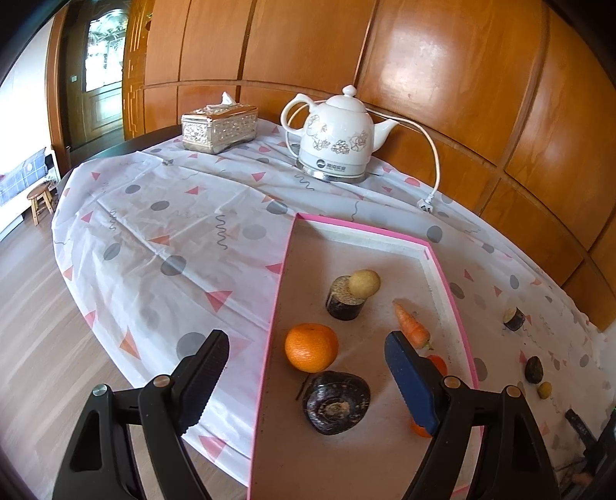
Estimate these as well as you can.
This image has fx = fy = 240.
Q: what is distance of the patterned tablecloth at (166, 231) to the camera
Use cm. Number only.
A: 26.1
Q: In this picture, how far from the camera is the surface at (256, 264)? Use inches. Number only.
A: 9.9
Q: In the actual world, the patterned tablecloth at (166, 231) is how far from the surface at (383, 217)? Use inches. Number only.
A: 12.5
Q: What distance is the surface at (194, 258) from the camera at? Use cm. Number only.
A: 23.8
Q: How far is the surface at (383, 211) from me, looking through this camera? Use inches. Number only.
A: 14.1
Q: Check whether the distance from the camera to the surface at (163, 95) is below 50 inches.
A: Yes
